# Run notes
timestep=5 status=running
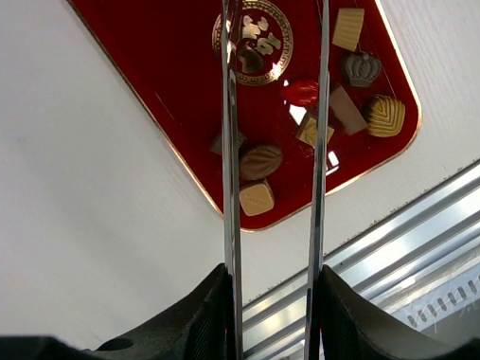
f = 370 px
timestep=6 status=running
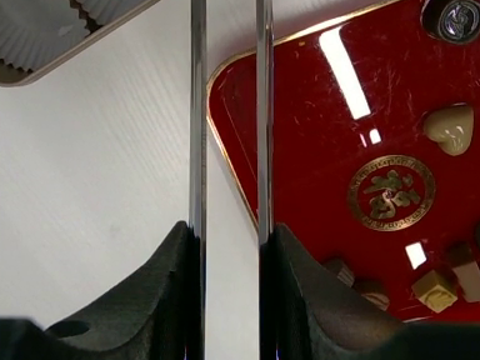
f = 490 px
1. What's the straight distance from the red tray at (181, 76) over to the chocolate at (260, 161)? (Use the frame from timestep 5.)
8.1 cm
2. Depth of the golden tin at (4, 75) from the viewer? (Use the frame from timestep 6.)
23.4 cm
